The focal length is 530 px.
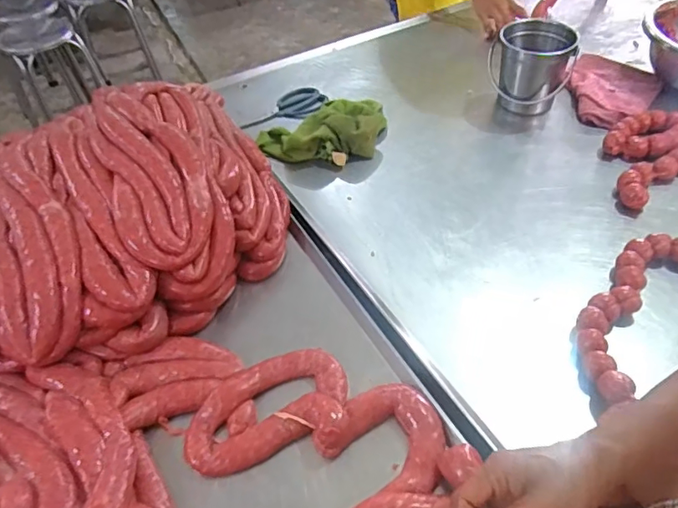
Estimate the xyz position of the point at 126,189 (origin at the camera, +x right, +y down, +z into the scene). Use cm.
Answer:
(-28.6, -8.7, 72.4)

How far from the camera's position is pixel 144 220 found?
695 millimetres

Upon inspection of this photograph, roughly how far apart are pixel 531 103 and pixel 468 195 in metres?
0.283

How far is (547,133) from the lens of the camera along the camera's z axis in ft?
3.208

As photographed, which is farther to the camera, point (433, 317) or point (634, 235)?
point (634, 235)

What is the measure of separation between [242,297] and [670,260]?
1.967 feet

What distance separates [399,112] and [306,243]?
395 mm

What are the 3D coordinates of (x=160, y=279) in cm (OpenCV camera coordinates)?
(-22.9, 3.3, 69.0)

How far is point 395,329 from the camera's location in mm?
685

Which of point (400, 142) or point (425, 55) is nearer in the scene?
point (400, 142)

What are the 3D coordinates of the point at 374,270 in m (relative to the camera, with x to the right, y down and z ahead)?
(0.051, 0.023, 0.757)

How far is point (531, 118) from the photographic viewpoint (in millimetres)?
1011

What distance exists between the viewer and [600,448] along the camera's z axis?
399 mm

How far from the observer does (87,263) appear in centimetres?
67.3

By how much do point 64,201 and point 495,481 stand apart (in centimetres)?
63.5

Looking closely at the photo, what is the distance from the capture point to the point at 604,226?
2.578 ft

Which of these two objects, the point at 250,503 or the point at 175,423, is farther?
the point at 175,423

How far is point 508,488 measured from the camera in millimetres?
400

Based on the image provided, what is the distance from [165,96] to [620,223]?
2.453 ft

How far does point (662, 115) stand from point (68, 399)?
1018mm

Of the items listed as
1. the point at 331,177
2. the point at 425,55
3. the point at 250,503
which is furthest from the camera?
the point at 425,55

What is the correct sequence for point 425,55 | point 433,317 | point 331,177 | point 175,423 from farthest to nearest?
point 425,55 → point 331,177 → point 433,317 → point 175,423

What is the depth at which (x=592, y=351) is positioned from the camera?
614 mm
